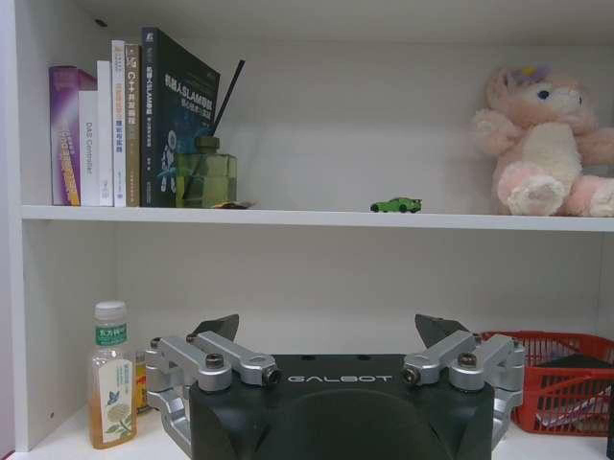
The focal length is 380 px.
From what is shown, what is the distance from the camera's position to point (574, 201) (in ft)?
1.89

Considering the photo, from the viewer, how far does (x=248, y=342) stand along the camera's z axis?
760mm

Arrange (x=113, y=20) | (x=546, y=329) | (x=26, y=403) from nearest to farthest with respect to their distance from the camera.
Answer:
1. (x=26, y=403)
2. (x=113, y=20)
3. (x=546, y=329)

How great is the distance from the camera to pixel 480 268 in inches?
29.41

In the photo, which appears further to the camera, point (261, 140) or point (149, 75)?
point (261, 140)

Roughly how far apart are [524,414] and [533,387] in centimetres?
5.4

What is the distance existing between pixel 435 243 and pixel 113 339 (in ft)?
1.92

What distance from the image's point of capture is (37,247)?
0.54 meters

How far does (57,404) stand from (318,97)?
689 millimetres

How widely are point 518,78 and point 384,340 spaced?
0.55 meters

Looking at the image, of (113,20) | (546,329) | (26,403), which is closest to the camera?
(26,403)

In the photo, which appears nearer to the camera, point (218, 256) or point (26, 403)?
point (26, 403)

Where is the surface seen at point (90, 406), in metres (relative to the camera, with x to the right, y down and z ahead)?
(-0.313, 0.247, 0.540)

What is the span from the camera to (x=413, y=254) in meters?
0.75

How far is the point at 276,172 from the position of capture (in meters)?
0.74

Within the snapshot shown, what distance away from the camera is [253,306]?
0.76 meters

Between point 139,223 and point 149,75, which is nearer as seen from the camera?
point 149,75

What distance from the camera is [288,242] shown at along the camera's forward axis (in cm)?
74.6

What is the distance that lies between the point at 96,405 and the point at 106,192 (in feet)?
1.01

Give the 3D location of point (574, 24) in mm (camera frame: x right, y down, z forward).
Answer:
(450, -358, 634)

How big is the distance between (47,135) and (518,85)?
0.77m

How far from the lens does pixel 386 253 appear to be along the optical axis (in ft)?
2.45

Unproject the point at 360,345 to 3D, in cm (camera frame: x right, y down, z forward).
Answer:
(10.4, 22.1, 75.9)
